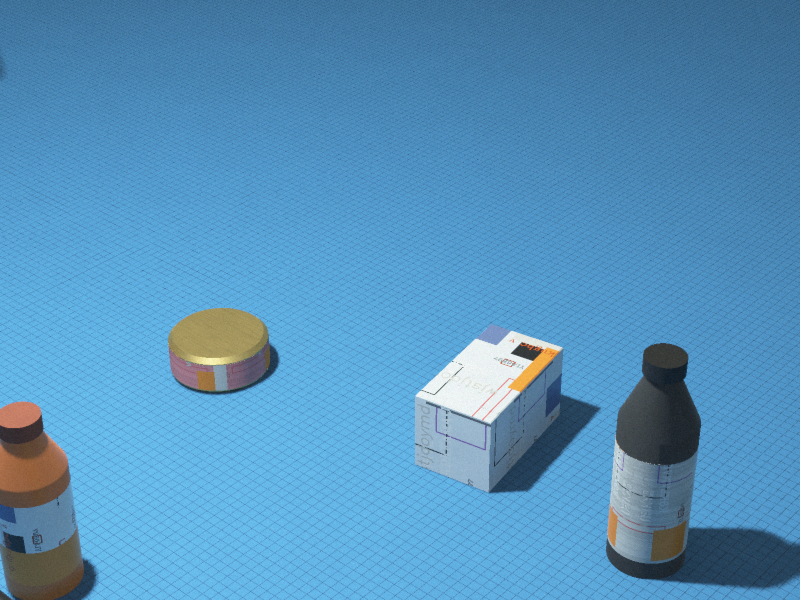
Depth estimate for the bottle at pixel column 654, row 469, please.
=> 1.07 meters
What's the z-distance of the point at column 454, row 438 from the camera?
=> 1.20 meters
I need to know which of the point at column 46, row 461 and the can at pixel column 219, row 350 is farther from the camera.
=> the can at pixel column 219, row 350
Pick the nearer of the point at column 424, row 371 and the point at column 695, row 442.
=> the point at column 695, row 442
